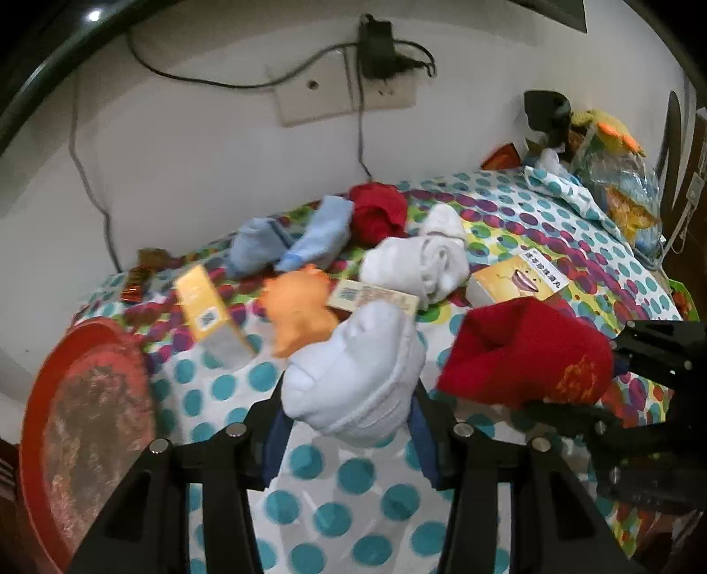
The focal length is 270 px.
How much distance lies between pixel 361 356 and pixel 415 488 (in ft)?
0.362

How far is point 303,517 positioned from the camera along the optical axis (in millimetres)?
128

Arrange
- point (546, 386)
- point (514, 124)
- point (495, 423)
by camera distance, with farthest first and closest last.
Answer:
point (514, 124) > point (495, 423) > point (546, 386)

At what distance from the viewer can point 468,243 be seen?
255 millimetres

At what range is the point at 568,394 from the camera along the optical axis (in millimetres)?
80

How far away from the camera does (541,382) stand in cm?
8.6

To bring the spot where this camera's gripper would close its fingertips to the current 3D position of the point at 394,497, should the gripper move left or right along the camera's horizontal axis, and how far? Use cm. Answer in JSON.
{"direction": "right", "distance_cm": 2.7}

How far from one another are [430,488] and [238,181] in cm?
35.4

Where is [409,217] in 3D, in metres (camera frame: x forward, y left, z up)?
(0.291, -0.068, 0.097)

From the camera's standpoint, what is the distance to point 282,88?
0.716 feet

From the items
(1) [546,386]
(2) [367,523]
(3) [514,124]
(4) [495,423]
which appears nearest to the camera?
(1) [546,386]

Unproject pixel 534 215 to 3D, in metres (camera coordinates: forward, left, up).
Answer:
(0.280, -0.240, 0.115)

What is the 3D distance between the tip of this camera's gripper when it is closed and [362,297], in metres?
0.061

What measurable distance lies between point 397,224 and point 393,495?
22.6 cm

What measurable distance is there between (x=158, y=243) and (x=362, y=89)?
0.325 metres

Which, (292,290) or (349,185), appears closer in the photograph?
(292,290)

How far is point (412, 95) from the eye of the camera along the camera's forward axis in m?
0.258

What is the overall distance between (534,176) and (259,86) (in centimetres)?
38.1

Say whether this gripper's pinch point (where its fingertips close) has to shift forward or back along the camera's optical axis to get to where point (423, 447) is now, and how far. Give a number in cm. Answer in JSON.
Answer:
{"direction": "back", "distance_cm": 5.1}

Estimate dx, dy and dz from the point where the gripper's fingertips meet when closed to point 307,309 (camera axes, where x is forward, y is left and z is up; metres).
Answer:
(0.040, 0.026, 0.031)

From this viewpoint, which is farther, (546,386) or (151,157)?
(151,157)

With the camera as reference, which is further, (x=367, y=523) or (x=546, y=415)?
(x=367, y=523)

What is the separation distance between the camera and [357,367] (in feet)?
0.290

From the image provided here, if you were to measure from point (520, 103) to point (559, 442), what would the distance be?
1.539ft

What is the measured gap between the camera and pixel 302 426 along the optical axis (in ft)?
0.554

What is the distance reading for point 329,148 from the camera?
29.3cm

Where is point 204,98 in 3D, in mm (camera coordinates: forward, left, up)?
(197, 155, 220)
